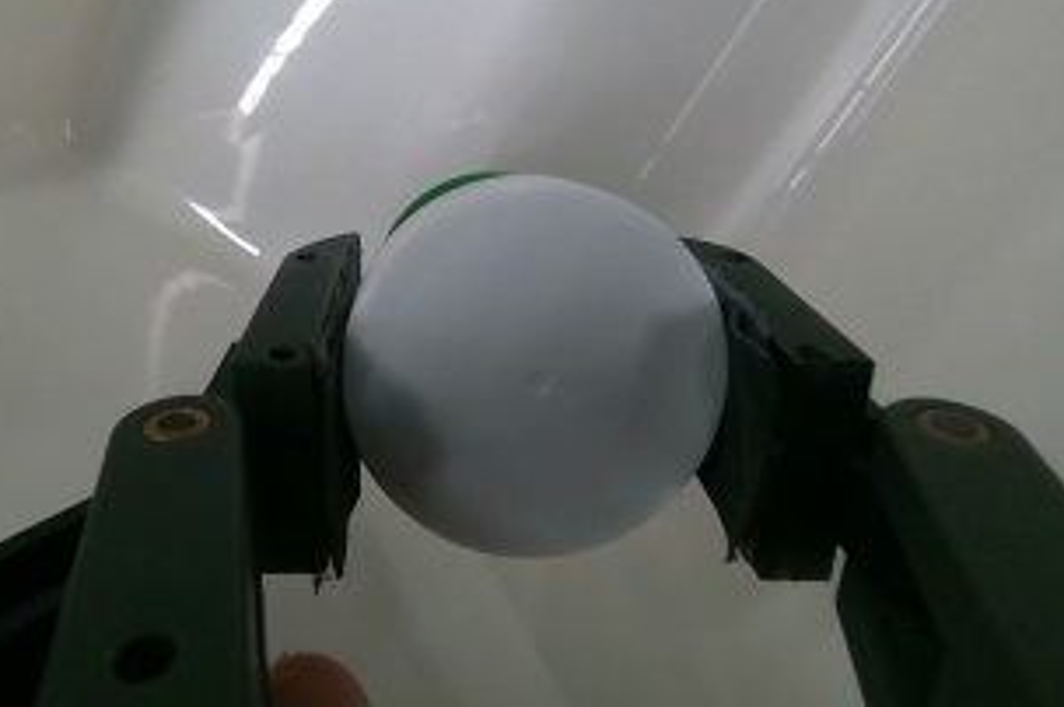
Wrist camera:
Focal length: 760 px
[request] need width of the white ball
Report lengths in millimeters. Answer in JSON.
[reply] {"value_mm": 44}
